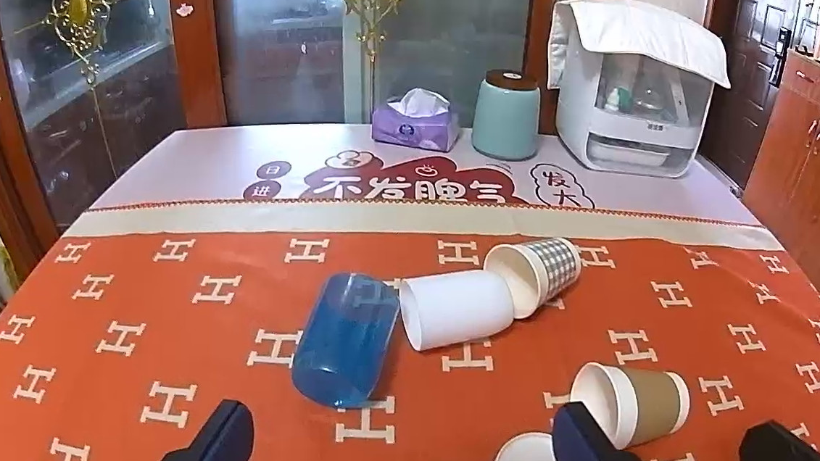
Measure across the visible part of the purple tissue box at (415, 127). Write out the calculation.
True size: about 15.1 cm
Edges: (372, 124), (459, 131)
Size in the image = sqrt((459 - 372)^2 + (131 - 124)^2) = 87 px
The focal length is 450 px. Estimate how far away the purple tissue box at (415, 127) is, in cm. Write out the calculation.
Depth = focal length * true size / size in the image = 450 * 15.1 / 87 = 78.1 cm
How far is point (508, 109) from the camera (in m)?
0.676
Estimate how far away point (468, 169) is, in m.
0.698
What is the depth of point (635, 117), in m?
0.642
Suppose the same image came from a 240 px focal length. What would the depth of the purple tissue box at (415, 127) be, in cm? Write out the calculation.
Depth = focal length * true size / size in the image = 240 * 15.1 / 87 = 41.7 cm
